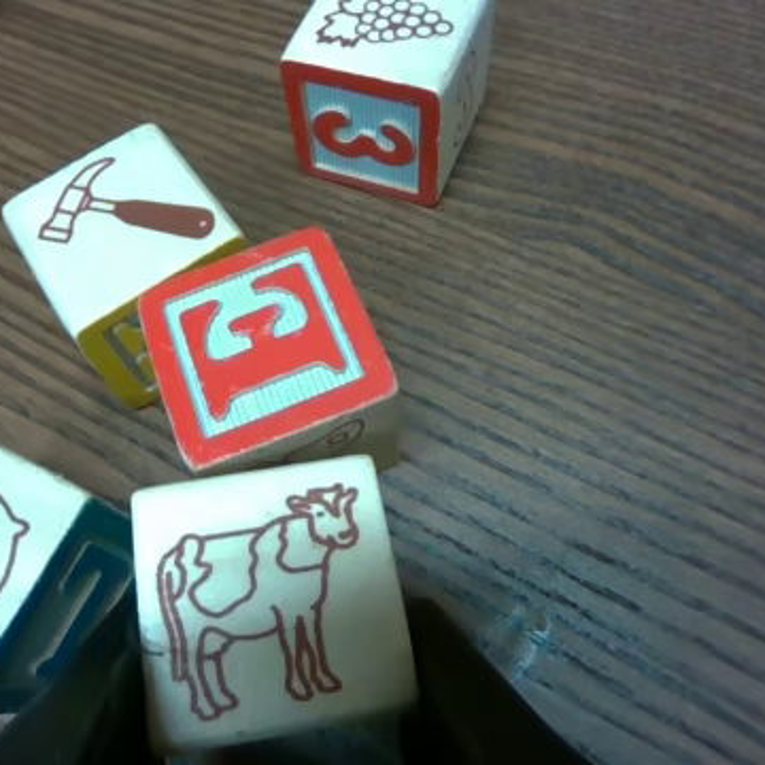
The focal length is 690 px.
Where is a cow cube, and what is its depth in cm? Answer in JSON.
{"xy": [273, 623], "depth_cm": 7.5}
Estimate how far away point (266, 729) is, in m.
0.07
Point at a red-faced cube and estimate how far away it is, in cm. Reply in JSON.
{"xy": [273, 368], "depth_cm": 9.2}
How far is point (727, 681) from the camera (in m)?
0.10
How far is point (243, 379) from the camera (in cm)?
9.1
